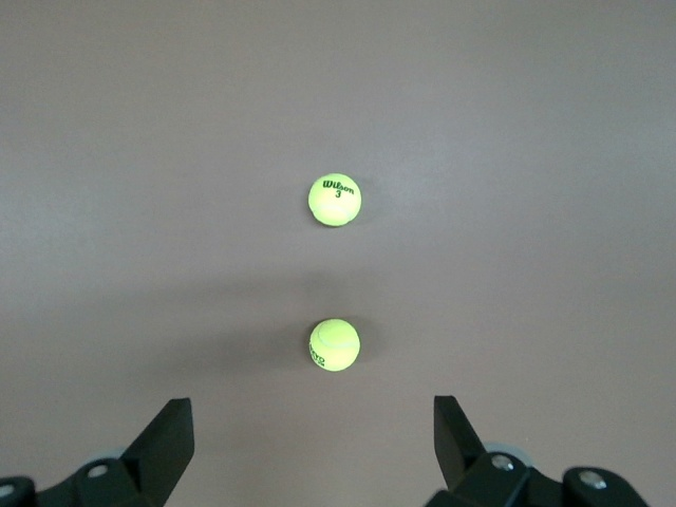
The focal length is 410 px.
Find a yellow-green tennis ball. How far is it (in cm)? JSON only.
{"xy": [334, 338], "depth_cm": 51.8}
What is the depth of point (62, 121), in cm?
55.2
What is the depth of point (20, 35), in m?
0.545
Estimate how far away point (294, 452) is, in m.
0.590
